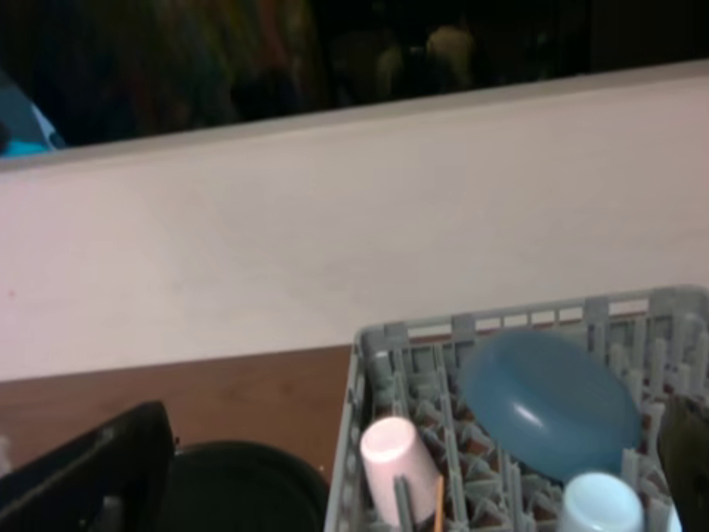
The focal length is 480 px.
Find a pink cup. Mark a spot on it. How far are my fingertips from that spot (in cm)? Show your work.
Where the fingertips would meet: at (414, 440), depth ≈ 9.5 cm
Pink cup: at (395, 452), depth ≈ 45.0 cm
Forward = object depth - fingertip depth = 45.0 - 9.5 = 35.5 cm
Right of the fingertips ≈ -1.9 cm
Down from the fingertips ≈ 14.3 cm
Straight-line distance = √(forward² + right² + down²) = √(35.5² + (-1.9)² + 14.3²) = 38.3 cm
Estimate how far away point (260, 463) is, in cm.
58.5
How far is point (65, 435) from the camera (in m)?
0.699
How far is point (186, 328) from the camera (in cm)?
81.7
